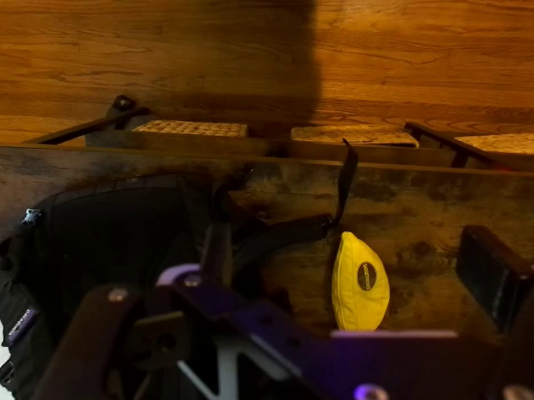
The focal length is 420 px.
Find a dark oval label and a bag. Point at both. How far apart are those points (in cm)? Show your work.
Dark oval label: pixel (366, 271), depth ≈ 65.5 cm
Bag: pixel (113, 231), depth ≈ 60.8 cm
Offset across the image ≈ 38.1 cm
Depth offset = 65.5 - 60.8 = 4.7 cm
Straight-line distance = √(offset across the image² + depth offset²) = √(38.1² + 4.7²) = 38.4 cm
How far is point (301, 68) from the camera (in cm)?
136.7
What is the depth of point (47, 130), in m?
1.438
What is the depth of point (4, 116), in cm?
142.2
